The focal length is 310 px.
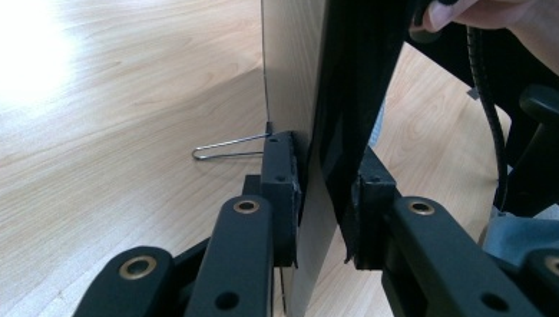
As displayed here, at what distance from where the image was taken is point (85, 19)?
0.342m

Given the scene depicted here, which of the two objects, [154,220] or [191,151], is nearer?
[154,220]

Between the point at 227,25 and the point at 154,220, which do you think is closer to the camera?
the point at 154,220

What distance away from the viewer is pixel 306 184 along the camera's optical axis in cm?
8.6

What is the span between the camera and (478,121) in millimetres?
511

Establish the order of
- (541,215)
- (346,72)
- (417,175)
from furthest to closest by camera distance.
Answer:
(541,215) → (417,175) → (346,72)

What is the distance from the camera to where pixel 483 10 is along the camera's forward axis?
0.212m

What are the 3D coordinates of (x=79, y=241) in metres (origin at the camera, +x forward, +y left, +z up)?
(0.211, 0.135, -0.056)

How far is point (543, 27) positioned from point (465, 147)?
24.7 cm

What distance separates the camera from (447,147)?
1.421 feet

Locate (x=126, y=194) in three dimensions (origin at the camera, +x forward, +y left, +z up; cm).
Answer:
(24.1, 11.8, -2.8)

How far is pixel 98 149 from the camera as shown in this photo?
255 mm

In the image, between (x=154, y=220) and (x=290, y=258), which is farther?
(x=154, y=220)

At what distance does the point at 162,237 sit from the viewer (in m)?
0.231

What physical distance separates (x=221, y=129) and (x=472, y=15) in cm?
23.0

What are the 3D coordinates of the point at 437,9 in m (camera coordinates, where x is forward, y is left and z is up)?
(0.140, -0.073, 0.069)

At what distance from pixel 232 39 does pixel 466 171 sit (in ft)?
1.181

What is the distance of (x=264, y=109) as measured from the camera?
1.150ft

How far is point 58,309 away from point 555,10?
1.252 ft

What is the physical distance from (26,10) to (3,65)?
88 millimetres

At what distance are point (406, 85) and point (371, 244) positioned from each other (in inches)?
18.80

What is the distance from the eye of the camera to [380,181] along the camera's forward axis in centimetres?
7.7

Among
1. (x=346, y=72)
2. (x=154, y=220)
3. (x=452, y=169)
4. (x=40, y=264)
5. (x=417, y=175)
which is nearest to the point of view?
(x=346, y=72)
